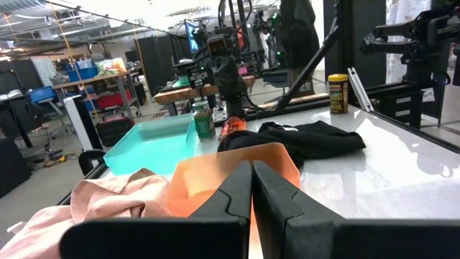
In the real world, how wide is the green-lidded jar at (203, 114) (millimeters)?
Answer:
51 millimeters.
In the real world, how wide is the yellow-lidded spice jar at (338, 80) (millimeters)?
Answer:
48 millimeters.
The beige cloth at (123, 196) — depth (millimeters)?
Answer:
367 millimeters.
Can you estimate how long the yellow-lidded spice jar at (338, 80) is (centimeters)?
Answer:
11.2 centimeters.
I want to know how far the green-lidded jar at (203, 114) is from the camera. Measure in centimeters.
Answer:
66.6 centimeters.
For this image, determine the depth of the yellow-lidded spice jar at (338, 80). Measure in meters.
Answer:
0.645 meters.
